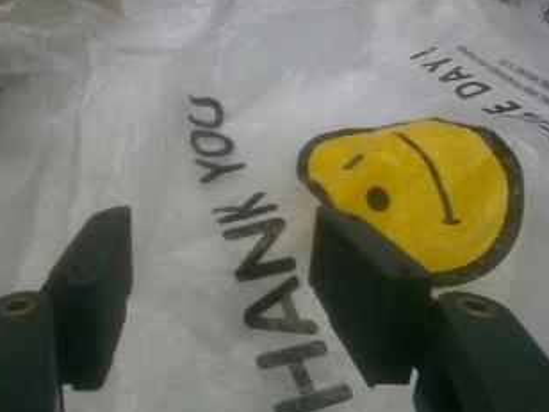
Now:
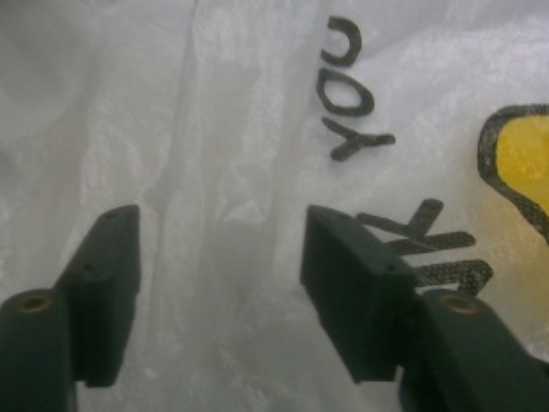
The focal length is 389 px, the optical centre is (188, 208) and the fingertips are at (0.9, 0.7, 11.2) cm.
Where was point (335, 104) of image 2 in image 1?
[206, 150]
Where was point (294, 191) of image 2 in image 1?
[175, 206]
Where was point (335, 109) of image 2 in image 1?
[206, 153]
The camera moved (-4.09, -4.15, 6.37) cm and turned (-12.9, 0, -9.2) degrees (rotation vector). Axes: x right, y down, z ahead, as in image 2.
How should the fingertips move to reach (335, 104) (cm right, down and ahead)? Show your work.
Match in image 1: (206, 150)
Lens distortion: small
Without the rotation = (206, 150) rotated by (12.9, 0, 9.2) degrees = (224, 60)
Shift in x = 224 − 335 = -111 px
Pixels from centre = 224 − 188 = 36 px
Depth = (focal length × move right − pixels from centre × move ahead) ÷ shift = (389 × (-4.09) − 36 × 6.37) ÷ (-111) = (-1591.01 − 229.32) ÷ (-111) = -1820.33 ÷ (-111) = 16.4 cm
Right of the camera = (x − centre x) × depth ÷ focal length = (335 − 188) × 16.4 ÷ 389 = 6.2 cm
Down from the camera = (y − centre y) × depth ÷ focal length = (104 − 208) × 16.4 ÷ 389 = -4.4 cm
From the fingertips = (right, down, depth) − fingertips = (6.2, -4.4, 16.4) − (0.9, 0.7, 11.2) = (5.3, -5.1, 5.2) cm
Would closing now pinch that exact spot? no
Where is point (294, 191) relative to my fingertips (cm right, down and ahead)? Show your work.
Match in image 1: (175, 206)
Lens distortion: small
Without the rotation = (175, 206) rotated by (12.9, 0, 9.2) degrees = (182, 115)
Shift in x = 182 − 294 = -112 px
Pixels from centre = 182 − 188 = -6 px
Depth = (focal length × move right − pixels from centre × move ahead) ÷ shift = (389 × (-4.09) − (-6) × 6.37) ÷ (-112) = (-1591.01 − (-38.22)) ÷ (-112) = -1552.79 ÷ (-112) = 13.9 cm
Right of the camera = (x − centre x) × depth ÷ focal length = (294 − 188) × 13.9 ÷ 389 = 3.8 cm
Down from the camera = (y − centre y) × depth ÷ focal length = (191 − 208) × 13.9 ÷ 389 = -0.6 cm
From the fingertips = (right, down, depth) − fingertips = (3.8, -0.6, 13.9) − (0.9, 0.7, 11.2) = (2.9, -1.3, 2.7) cm
Would closing now pinch that exact spot? no
